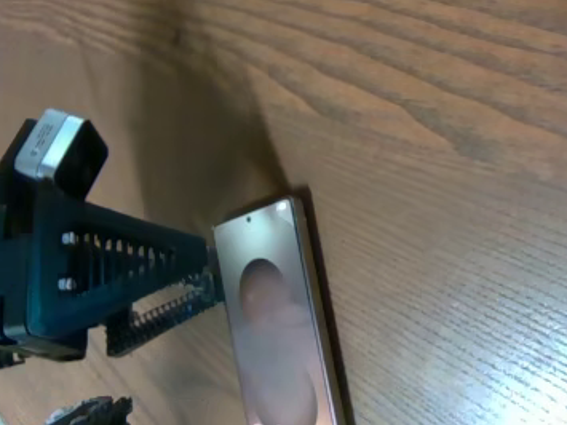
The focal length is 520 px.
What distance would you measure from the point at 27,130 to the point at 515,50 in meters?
0.254

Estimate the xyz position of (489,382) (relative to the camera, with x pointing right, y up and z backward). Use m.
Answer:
(0.087, -0.072, -0.205)

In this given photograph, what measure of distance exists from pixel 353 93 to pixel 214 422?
0.762 ft

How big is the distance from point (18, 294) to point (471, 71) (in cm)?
21.4

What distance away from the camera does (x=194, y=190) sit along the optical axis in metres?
0.357

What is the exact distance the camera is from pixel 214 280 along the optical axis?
336 millimetres

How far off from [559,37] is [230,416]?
283 millimetres

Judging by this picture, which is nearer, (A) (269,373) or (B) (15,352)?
(B) (15,352)

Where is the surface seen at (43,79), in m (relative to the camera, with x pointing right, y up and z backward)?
(-0.221, 0.125, -0.532)

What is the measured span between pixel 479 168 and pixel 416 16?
0.249 ft

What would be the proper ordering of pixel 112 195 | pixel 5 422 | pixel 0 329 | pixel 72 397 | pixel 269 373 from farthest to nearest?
pixel 5 422 > pixel 72 397 > pixel 112 195 > pixel 269 373 > pixel 0 329

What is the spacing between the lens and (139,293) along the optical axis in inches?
9.98

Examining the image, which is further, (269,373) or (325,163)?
(269,373)

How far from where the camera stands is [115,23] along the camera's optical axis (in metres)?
0.428

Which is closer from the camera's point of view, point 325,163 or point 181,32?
point 325,163

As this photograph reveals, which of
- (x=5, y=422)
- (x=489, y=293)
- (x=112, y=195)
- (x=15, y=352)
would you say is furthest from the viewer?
(x=5, y=422)

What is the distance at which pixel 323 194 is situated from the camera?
0.273m

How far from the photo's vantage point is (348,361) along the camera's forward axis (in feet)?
0.860

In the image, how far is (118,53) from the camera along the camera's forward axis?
0.425 meters

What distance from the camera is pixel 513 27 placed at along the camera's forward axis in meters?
0.196

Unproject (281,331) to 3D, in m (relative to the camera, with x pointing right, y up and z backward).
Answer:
(0.000, -0.065, -0.284)

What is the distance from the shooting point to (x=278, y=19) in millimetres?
296

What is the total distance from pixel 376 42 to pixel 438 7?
0.115 ft
